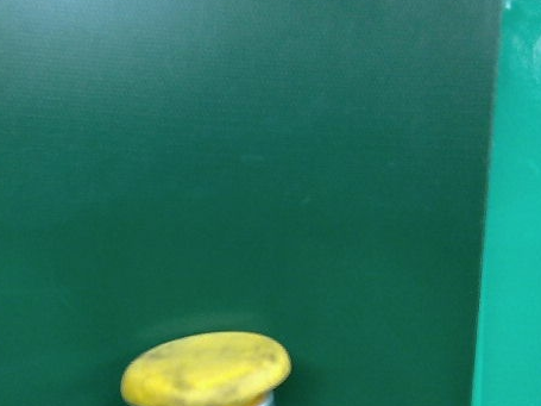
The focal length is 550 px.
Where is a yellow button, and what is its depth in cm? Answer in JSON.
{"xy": [206, 378], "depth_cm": 12.1}
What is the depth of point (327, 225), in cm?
13.7
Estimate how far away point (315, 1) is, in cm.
13.2
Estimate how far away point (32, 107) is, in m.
0.129
